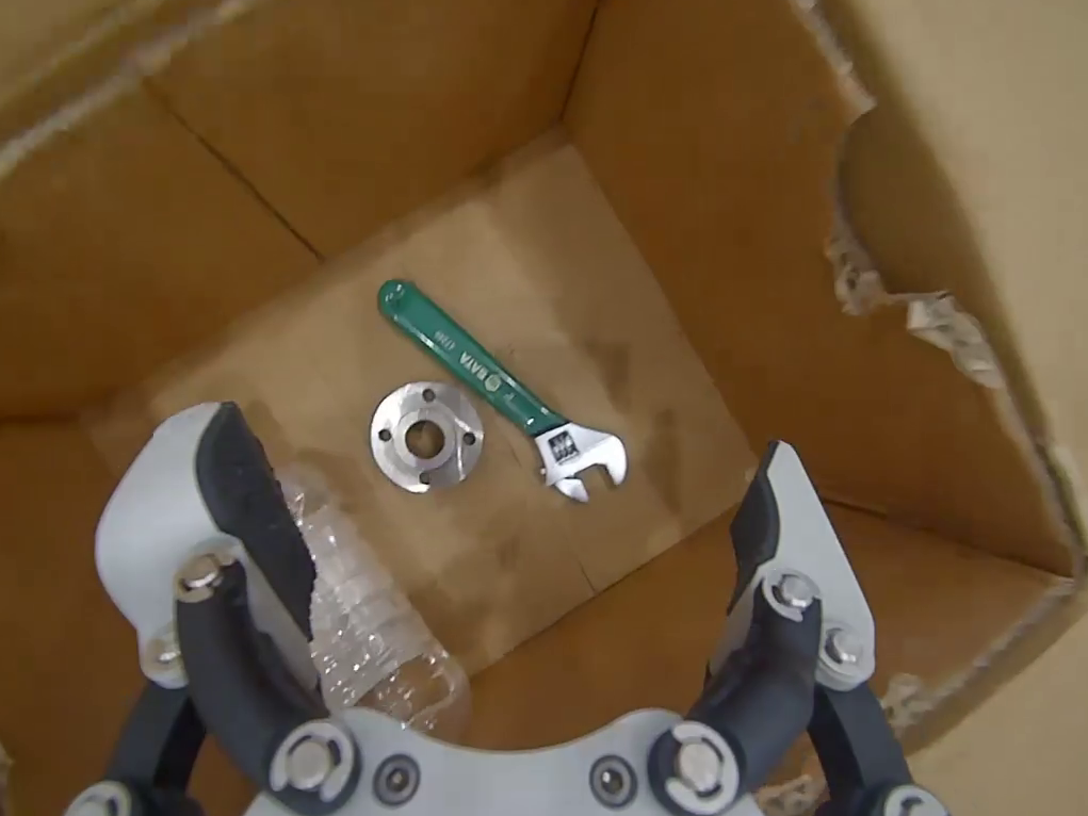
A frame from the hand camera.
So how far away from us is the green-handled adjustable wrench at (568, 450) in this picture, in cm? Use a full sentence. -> Looking through the camera, the green-handled adjustable wrench at (568, 450) is about 26.4 cm away.
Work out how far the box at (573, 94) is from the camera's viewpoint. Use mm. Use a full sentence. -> From where the picture was taken, the box at (573, 94) is about 233 mm away.
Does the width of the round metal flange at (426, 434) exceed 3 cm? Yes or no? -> Yes
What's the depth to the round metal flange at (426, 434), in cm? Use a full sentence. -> In camera coordinates, the round metal flange at (426, 434) has a depth of 26.5 cm.
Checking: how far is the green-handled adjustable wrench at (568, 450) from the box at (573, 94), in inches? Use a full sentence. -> The 3D distance between the green-handled adjustable wrench at (568, 450) and the box at (573, 94) comes to 6.7 in.
